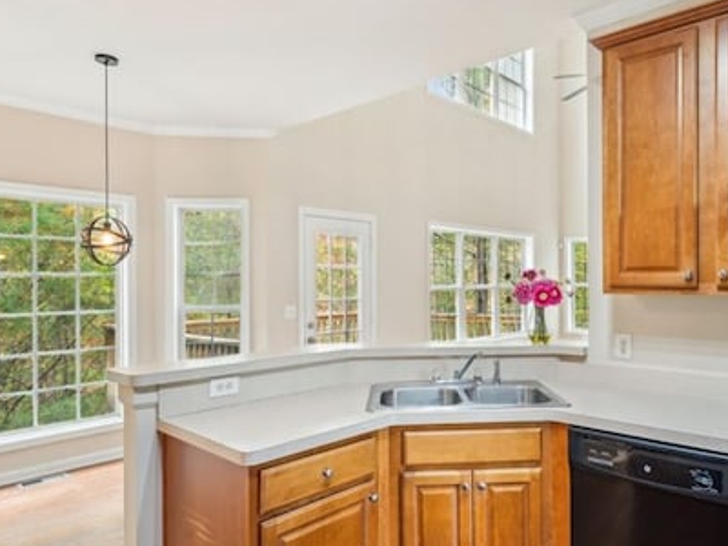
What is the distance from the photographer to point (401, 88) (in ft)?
12.0

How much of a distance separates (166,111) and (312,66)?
1.62 m

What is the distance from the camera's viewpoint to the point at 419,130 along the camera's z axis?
5880 mm

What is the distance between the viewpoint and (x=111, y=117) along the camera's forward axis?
4.71 metres

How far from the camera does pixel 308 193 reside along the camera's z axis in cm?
507

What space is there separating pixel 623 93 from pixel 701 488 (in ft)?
4.98

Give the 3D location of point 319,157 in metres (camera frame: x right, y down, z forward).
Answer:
(-0.36, -1.02, 5.16)

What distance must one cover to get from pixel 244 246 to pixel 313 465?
3.32 m

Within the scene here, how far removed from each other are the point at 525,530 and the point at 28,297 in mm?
3889

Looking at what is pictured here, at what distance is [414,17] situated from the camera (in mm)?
2673

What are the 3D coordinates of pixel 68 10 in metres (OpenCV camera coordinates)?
(-1.33, -1.20, 2.86)

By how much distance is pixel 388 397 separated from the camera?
8.02ft

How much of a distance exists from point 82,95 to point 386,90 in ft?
6.90

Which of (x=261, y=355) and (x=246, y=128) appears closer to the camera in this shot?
(x=261, y=355)

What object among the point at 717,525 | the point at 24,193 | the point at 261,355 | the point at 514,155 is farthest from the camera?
the point at 514,155

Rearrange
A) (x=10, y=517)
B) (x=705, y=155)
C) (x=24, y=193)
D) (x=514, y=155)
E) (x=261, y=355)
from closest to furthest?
(x=705, y=155)
(x=261, y=355)
(x=10, y=517)
(x=24, y=193)
(x=514, y=155)

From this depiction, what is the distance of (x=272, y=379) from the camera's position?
2.46 metres

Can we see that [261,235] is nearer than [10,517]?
No

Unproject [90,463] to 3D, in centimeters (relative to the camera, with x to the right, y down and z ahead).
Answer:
(-204, 145, 460)

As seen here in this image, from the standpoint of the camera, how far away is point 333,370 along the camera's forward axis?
2663mm

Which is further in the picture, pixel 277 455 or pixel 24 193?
pixel 24 193

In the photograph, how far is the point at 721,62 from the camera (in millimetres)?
1913

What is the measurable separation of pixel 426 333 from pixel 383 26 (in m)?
3.61
